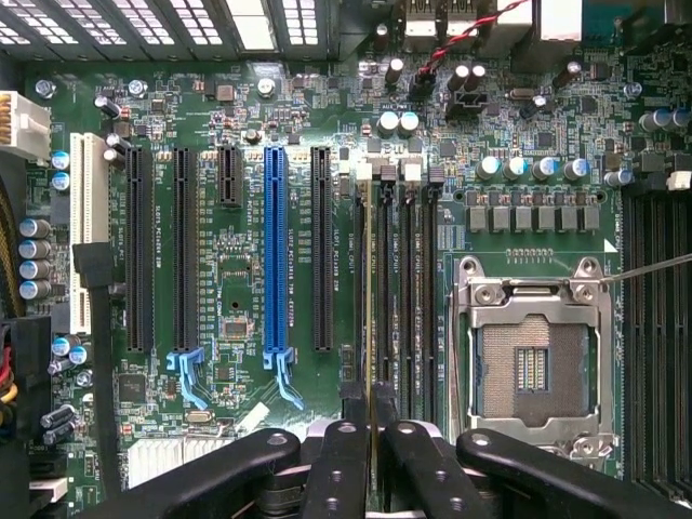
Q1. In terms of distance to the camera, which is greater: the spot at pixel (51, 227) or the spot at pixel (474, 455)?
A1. spot at pixel (51, 227)

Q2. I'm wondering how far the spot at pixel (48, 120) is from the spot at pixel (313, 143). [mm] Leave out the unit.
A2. 120

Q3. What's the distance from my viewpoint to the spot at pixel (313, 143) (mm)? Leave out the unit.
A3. 194

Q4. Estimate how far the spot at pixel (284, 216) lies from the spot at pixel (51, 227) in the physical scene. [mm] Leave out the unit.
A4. 106

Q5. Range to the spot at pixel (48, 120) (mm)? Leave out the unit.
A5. 190

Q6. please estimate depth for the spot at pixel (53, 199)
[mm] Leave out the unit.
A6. 187

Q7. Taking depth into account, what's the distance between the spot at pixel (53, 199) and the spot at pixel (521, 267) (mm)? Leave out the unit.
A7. 213

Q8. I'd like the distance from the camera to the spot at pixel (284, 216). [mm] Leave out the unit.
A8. 190

